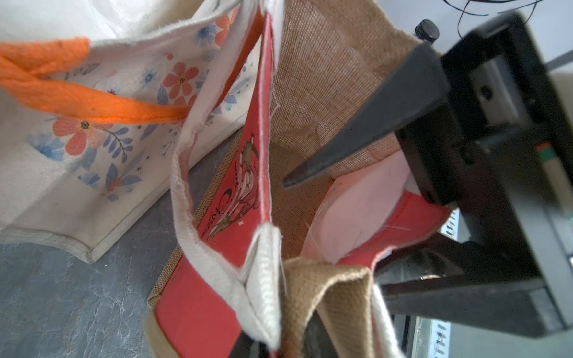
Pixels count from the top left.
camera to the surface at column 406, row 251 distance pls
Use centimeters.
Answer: 12.8 centimeters.
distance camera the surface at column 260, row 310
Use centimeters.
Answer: 6.7 centimeters.
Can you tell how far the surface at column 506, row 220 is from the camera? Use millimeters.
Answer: 83 millimeters.
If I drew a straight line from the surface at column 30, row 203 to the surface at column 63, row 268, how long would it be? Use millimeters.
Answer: 126 millimeters.
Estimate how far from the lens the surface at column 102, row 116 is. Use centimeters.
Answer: 10.7 centimeters.
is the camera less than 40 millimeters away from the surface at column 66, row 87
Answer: No.
